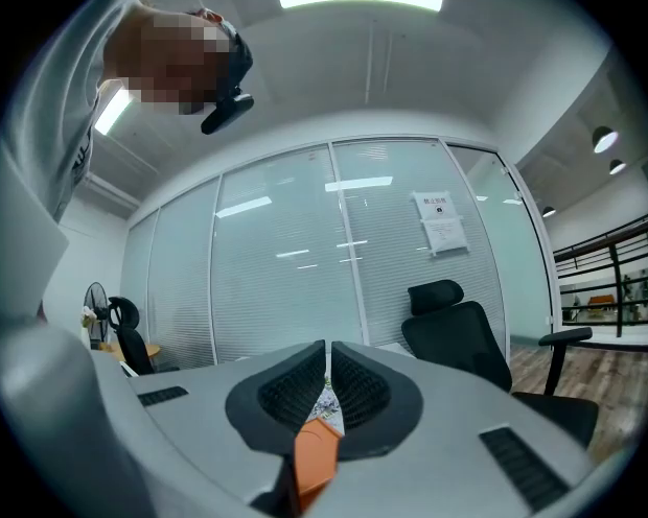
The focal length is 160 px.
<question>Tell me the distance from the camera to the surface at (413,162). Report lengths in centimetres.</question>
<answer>117.5 centimetres</answer>
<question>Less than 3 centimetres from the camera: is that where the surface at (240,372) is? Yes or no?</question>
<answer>no</answer>
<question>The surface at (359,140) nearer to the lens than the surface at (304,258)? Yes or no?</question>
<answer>no</answer>
